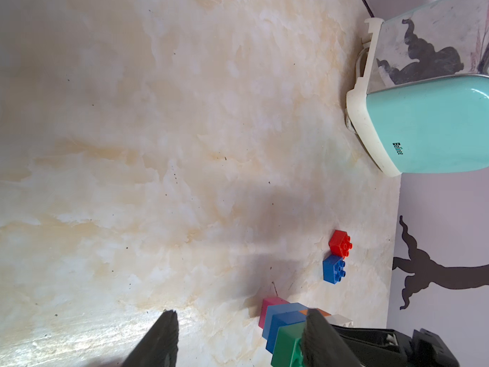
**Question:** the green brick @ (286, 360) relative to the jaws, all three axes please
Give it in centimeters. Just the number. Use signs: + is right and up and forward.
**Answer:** [4, -12, 6]

